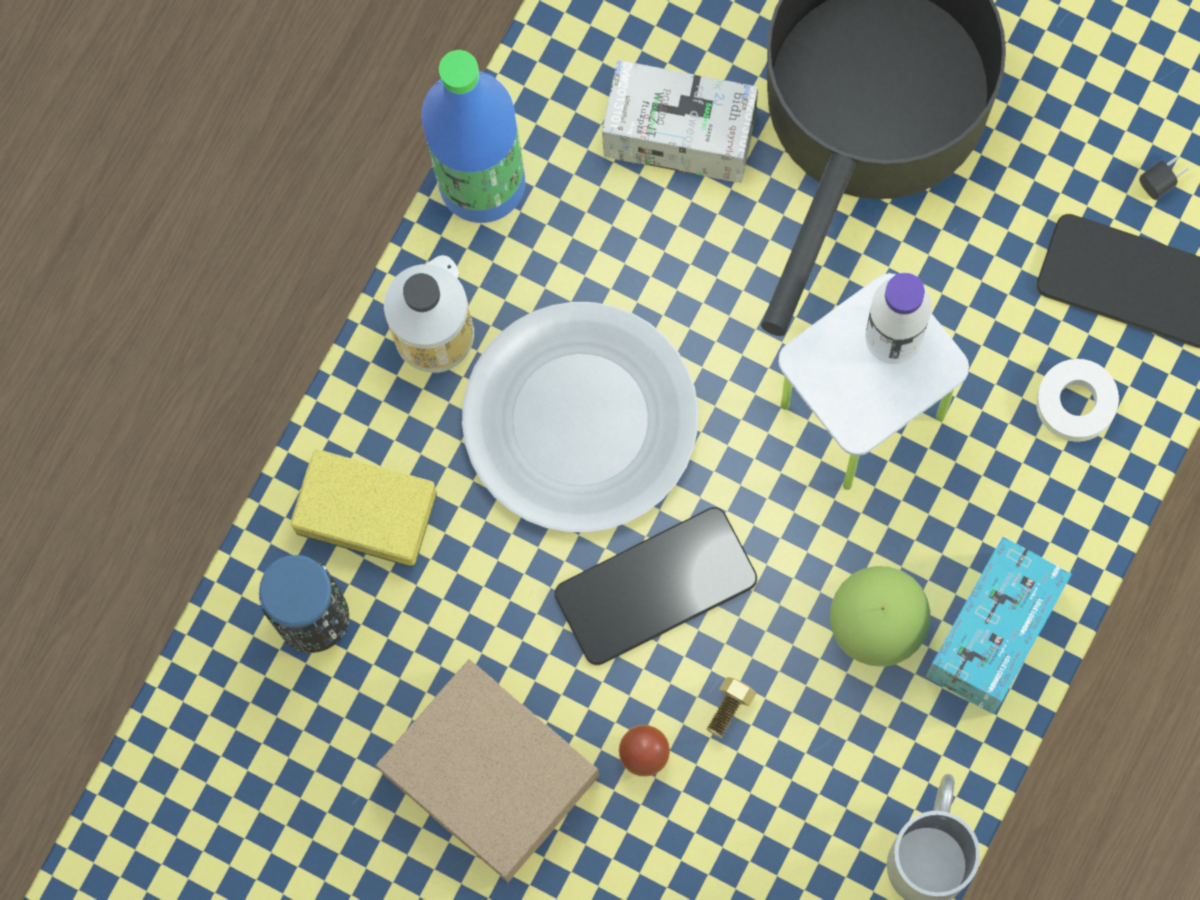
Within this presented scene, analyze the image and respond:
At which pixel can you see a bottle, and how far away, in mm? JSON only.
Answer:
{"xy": [429, 318], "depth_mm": 2718}

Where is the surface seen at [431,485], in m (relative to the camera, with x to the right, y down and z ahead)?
(-0.142, 0.030, 2.773)

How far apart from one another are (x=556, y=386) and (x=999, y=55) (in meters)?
0.468

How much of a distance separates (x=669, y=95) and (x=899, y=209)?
8.89 inches

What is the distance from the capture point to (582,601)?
2779 millimetres

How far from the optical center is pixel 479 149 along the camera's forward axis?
267.0 cm

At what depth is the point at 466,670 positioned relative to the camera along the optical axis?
8.941ft

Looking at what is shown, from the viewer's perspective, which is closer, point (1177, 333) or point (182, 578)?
point (1177, 333)

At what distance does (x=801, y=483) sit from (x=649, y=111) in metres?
0.341

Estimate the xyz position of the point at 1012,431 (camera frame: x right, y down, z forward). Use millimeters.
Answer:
(351, -16, 2809)

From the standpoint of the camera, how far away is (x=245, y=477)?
348.6 cm

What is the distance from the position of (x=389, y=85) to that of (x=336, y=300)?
0.246 m

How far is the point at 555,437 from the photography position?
2814 mm

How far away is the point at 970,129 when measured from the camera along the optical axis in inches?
108.12

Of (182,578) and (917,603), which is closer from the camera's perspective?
(917,603)

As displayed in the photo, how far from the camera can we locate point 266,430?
3496mm

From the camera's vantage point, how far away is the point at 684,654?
277.5 cm

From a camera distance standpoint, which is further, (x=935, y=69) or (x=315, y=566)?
(x=935, y=69)
